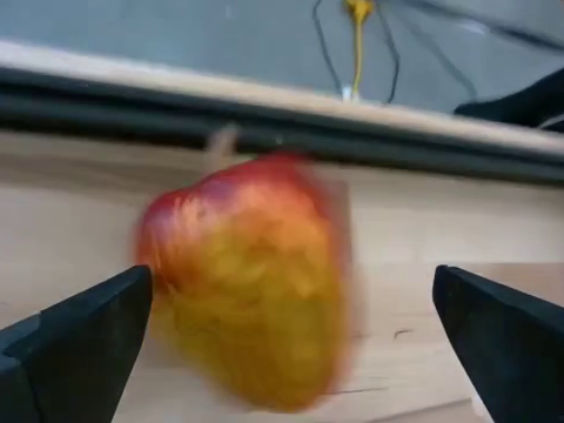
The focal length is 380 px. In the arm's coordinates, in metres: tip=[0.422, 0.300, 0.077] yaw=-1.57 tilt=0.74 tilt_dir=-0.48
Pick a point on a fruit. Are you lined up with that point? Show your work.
Fruit: pixel (248, 276)
Spot straight below the gripper: (221, 299)
Error right in the picture ≈ -0.006 m, ignoring height (the point only appears right of the landing spot because of the viewpoint)
Error up in the picture ≈ 0.004 m
Picture right, in the arm's axes = (cos(yaw), sin(yaw)) = (cos(-1.57), sin(-1.57)) = (0.001, -1.000)
Picture up, in the arm's axes = (-sin(yaw), cos(yaw)) = (1.000, 0.001)
Move = error right × picture right + error up × picture up = -0.006 × (0.001, -1.000) + 0.004 × (1.000, 0.001) = (0.004, 0.006) m
New position = tip + move = (0.422, 0.300) + (0.004, 0.006) = (0.426, 0.306) m
Distance to move = √(0.004² + 0.006²) = 0.007 m
Lined up (within 0.02 m)? 0.007 < 0.02, so yes
